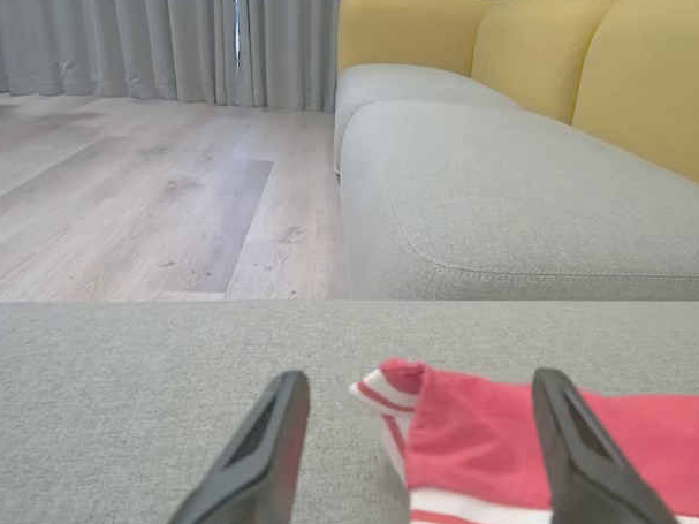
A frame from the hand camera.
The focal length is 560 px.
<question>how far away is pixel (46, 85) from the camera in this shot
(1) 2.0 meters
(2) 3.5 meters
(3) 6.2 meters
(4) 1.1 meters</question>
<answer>(2)</answer>
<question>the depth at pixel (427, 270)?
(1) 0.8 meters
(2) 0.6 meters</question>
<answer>(2)</answer>
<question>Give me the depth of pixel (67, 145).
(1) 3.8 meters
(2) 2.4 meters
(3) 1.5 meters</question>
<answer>(2)</answer>
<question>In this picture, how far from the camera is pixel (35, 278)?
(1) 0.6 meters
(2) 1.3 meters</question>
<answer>(2)</answer>
